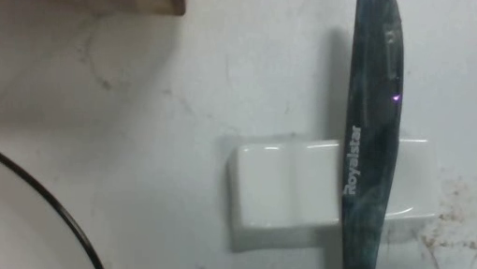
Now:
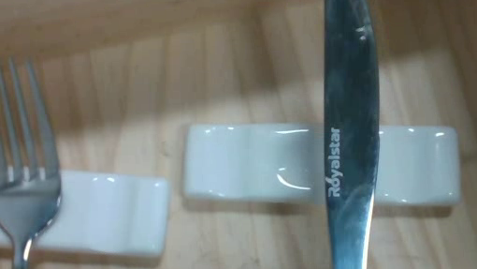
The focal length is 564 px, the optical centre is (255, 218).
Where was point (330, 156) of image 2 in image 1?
moved
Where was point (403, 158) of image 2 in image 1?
out of view
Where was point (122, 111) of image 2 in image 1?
out of view
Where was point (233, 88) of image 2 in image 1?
out of view
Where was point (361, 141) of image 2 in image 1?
moved
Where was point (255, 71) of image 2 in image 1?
out of view
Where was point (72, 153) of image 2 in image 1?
out of view
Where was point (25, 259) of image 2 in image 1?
out of view
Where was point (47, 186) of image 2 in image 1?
out of view
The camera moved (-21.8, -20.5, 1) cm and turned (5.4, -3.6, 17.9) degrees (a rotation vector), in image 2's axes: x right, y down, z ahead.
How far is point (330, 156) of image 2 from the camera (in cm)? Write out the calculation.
Same point in image 1: it moved, so can't triangulate
Estimated depth: about 17.9 cm
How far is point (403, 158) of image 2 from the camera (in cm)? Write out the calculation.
Same point in image 1: out of view, so can't triangulate
Estimated depth: about 25.1 cm
